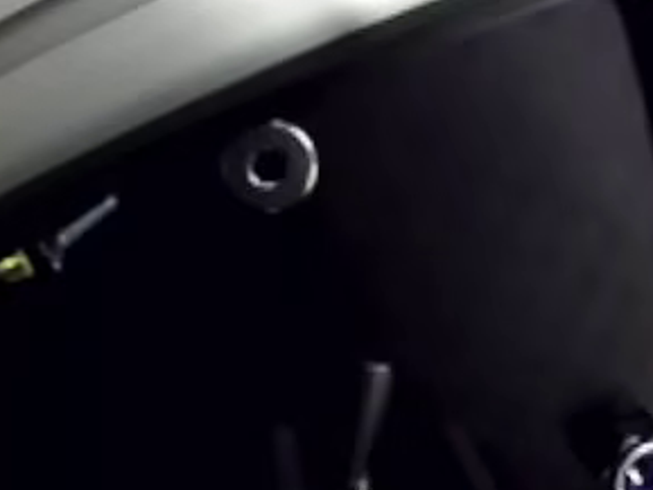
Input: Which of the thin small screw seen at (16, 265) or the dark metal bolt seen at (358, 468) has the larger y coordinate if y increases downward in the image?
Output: the dark metal bolt
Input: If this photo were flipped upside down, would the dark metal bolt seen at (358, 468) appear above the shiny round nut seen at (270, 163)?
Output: yes
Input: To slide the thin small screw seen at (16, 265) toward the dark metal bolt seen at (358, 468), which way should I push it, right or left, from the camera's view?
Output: right
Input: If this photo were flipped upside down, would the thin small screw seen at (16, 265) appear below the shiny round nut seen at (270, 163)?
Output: no
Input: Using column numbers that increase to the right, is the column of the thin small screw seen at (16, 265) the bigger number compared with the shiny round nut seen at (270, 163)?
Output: no
